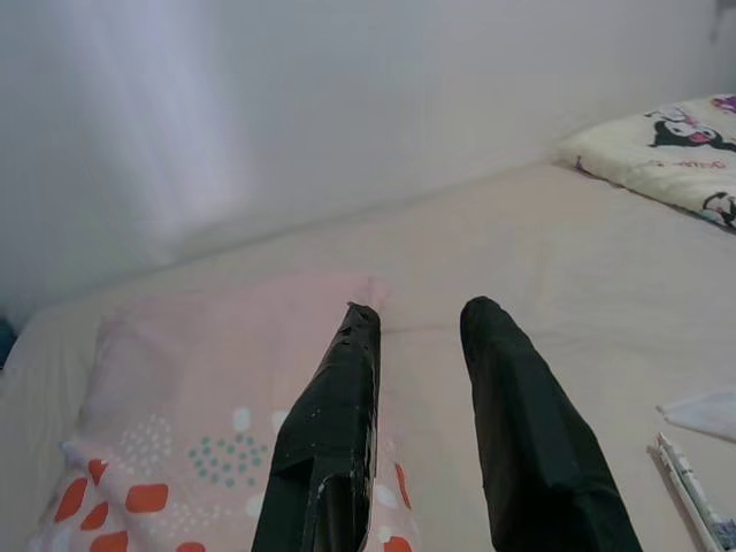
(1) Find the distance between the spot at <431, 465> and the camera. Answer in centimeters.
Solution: The spot at <431, 465> sits 54.8 cm from the camera.
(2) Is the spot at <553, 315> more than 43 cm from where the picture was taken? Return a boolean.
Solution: True
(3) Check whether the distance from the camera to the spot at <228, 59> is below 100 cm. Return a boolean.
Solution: True
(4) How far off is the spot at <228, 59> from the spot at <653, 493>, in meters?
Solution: The real-world distance between the spot at <653, 493> and the spot at <228, 59> is approximately 0.911 m.
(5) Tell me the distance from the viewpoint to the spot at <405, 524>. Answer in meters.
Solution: In this image, the depth of the spot at <405, 524> is roughly 0.400 m.
